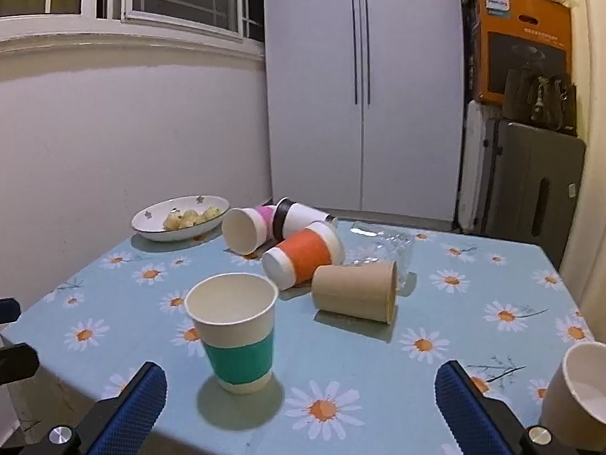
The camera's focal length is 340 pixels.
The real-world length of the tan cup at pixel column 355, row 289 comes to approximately 4 in.
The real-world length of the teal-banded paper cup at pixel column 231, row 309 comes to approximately 4 in.
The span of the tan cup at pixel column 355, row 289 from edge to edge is 2 in.
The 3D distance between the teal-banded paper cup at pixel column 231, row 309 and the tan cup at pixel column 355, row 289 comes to 5 in.
